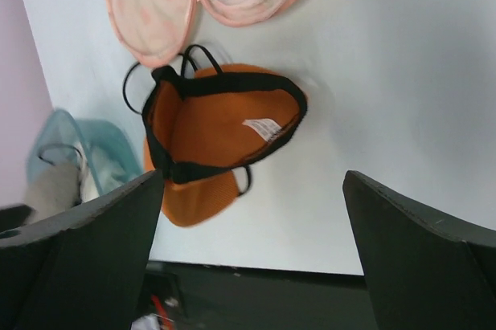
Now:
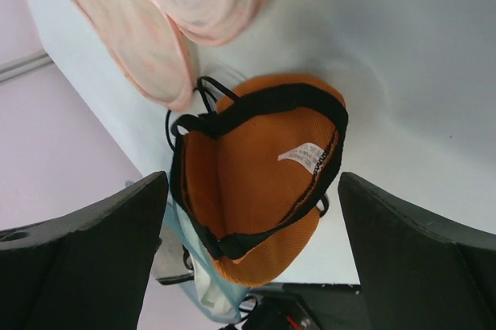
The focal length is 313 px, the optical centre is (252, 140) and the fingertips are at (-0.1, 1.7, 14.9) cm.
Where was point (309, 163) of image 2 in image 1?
[266, 133]
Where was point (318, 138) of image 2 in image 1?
[280, 118]
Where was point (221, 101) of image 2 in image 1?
[202, 70]
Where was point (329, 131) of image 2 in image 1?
[291, 114]
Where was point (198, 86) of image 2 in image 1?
[185, 52]
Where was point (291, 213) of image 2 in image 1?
[240, 163]
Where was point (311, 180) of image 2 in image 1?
[263, 144]
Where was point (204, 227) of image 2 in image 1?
[164, 149]
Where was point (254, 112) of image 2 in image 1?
[229, 88]
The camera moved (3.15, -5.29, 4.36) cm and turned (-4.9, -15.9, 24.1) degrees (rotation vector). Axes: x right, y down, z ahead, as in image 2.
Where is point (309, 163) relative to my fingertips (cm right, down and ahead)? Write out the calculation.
Same point in image 1: (266, 133)
Lens distortion: small
Without the rotation = (266, 133) rotated by (4.9, 15.9, -24.1) degrees = (344, 81)
Shift in y = 81 - 163 = -82 px
Pixels from centre = 81 - 140 = -59 px
Depth = (focal length * move down - pixels from centre * move ahead) / shift = (313 * (-5.29) - (-59) * 4.36) / (-82) = (-1655.77 - (-257.24)) / (-82) = -1398.53 / (-82) = 17.1 cm
Right of the camera = (x - centre x) * depth / focal length = (309 - 252) * 17.1 / 313 = 3.1 cm
Down from the camera = (y - centre y) * depth / focal length = (163 - 140) * 17.1 / 313 = 1.3 cm
From the fingertips = (right, down, depth) - fingertips = (3.1, 1.3, 17.1) - (-0.1, 1.7, 14.9) = (3.2, -0.4, 2.2) cm
Is that point where the fingertips would close? no
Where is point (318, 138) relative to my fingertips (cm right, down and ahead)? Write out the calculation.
Same point in image 1: (280, 118)
Lens distortion: small
Without the rotation = (280, 118) rotated by (4.9, 15.9, -24.1) degrees = (352, 60)
Shift in y = 60 - 138 = -78 px
Pixels from centre = 60 - 140 = -80 px
Depth = (focal length * move down - pixels from centre * move ahead) / shift = (313 * (-5.29) - (-80) * 4.36) / (-78) = (-1655.77 - (-348.8)) / (-78) = -1306.97 / (-78) = 16.8 cm
Right of the camera = (x - centre x) * depth / focal length = (318 - 252) * 16.8 / 313 = 3.5 cm
Down from the camera = (y - centre y) * depth / focal length = (138 - 140) * 16.8 / 313 = -0.1 cm
From the fingertips = (right, down, depth) - fingertips = (3.5, -0.1, 16.8) - (-0.1, 1.7, 14.9) = (3.6, -1.8, 1.9) cm
Is that point where the fingertips would close? no
